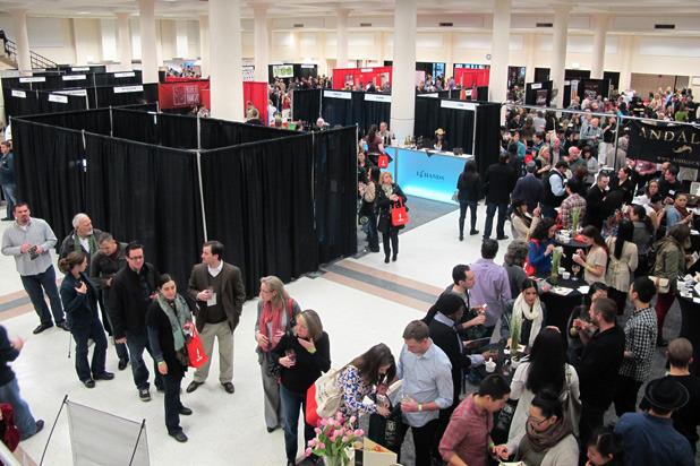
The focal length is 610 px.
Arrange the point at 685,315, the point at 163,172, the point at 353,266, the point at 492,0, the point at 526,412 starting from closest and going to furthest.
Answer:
the point at 526,412, the point at 685,315, the point at 163,172, the point at 353,266, the point at 492,0

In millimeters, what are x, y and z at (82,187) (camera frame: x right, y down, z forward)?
(-3660, -627, 8312)

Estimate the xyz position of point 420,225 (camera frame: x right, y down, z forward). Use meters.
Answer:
(1.19, -0.12, 10.20)

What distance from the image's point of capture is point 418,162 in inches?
475

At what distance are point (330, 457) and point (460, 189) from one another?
21.2ft

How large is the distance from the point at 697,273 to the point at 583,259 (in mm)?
1562

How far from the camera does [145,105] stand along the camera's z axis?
11.8m

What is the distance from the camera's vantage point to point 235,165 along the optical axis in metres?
6.84

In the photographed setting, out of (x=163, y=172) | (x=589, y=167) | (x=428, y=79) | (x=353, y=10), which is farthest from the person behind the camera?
(x=428, y=79)

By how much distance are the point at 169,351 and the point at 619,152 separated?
908cm

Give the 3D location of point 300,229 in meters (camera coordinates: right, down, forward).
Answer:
(-0.63, -0.05, 7.75)

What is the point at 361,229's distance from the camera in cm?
989

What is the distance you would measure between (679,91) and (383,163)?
14.8 m

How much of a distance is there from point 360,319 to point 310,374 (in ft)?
9.06

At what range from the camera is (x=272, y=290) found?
4.39m

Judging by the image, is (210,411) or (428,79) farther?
(428,79)

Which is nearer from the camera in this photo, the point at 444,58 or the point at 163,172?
the point at 163,172

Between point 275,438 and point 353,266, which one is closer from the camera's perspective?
point 275,438

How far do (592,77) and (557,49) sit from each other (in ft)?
12.9

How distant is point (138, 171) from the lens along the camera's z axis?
7043 mm

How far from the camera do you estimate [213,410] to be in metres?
5.14

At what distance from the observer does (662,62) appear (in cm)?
2323

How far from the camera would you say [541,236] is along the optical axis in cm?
611
